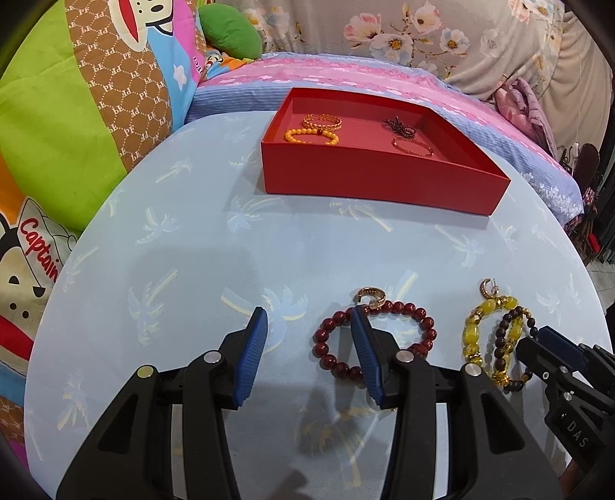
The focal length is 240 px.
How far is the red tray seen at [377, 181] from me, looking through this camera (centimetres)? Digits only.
18.4
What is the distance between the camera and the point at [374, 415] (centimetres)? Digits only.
9.6
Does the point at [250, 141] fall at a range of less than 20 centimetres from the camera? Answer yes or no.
no
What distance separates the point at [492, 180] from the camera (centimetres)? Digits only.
16.6
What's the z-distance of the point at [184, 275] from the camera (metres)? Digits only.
0.143
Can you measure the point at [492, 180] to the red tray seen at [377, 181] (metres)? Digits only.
0.120
